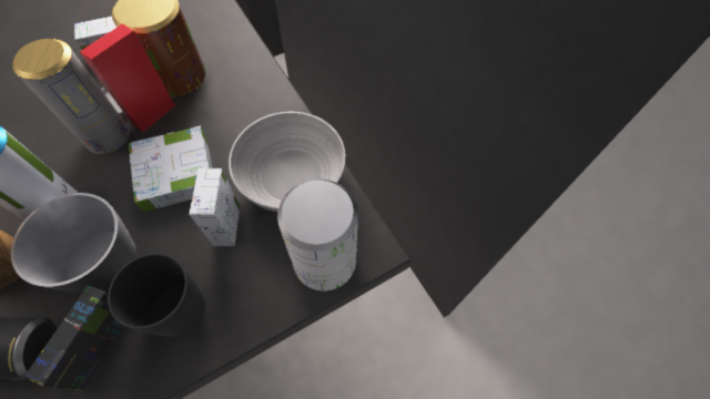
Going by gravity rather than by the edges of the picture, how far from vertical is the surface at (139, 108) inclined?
~0 deg.
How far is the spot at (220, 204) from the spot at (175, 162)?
~0.114 metres.
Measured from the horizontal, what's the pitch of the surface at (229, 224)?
~90 deg.
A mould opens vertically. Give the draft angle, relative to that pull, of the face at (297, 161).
~90 deg.
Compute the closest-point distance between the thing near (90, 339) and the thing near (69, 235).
~0.006 metres.
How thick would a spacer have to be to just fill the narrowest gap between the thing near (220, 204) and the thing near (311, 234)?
~0.067 metres.
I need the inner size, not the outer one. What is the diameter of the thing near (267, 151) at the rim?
~0.123 metres.
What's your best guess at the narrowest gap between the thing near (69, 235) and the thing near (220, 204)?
~0.070 metres.
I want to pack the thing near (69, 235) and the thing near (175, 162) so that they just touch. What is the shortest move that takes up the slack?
~0.025 metres.
